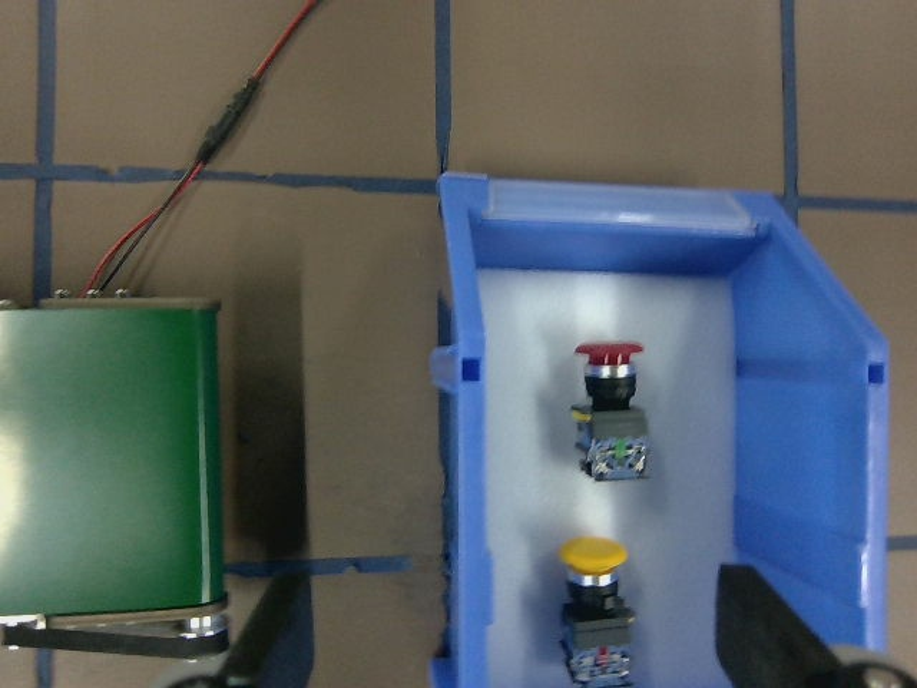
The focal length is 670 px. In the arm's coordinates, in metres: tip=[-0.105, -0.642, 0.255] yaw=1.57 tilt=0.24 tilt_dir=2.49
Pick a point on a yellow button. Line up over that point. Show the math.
Yellow button: pixel (588, 555)
Going straight down, the gripper lands at: (422, 471)
Offset right in the picture ~ 0.089 m
Offset up in the picture ~ -0.045 m
Picture right, in the arm's axes = (cos(yaw), sin(yaw)) = (cos(1.57), sin(1.57)) = (0.001, 1.000)
Picture up, in the arm's axes = (-sin(yaw), cos(yaw)) = (-1.000, 0.001)
Move = offset right * picture right + offset up * picture up = 0.089 * (0.001, 1.000) + (-0.045) * (-1.000, 0.001) = (0.045, 0.089) m
Target = tip + move = (-0.105, -0.642) + (0.045, 0.089) = (-0.060, -0.553) m
Distance to move = sqrt(0.045**2 + 0.089**2) = 0.100 m
Lined up to begin with (within 0.02 m)? 0.100 >= 0.02, so no
